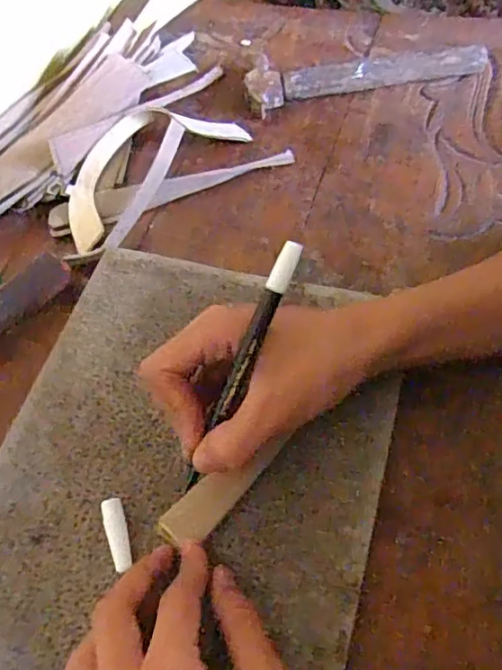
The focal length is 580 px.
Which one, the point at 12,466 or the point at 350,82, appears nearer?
the point at 12,466

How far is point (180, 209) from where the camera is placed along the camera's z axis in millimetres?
449

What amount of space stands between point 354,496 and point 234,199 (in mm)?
252

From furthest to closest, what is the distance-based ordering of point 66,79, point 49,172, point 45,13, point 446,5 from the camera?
1. point 45,13
2. point 446,5
3. point 66,79
4. point 49,172

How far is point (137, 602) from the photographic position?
0.261m

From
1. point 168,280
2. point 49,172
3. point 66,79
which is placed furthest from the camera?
point 66,79

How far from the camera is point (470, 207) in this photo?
430mm

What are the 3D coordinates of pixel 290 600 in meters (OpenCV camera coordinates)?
(0.019, 0.130, 0.284)

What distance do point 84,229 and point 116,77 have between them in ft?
0.482

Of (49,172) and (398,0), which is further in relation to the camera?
(398,0)

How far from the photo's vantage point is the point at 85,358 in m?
0.371

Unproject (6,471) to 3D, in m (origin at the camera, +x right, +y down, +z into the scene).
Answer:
(-0.139, 0.078, 0.332)

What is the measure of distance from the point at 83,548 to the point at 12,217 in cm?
27.1

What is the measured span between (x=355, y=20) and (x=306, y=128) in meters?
0.166

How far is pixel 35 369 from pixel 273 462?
0.180m

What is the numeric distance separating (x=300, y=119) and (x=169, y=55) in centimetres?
13.3

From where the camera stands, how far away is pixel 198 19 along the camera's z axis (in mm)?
583

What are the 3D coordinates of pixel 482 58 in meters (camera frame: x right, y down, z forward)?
(0.204, -0.243, 0.501)

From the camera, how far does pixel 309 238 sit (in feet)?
1.405

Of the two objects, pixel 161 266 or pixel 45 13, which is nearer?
pixel 161 266

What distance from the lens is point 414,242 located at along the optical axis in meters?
0.417

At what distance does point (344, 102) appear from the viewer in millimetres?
503

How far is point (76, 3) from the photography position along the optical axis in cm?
76.2
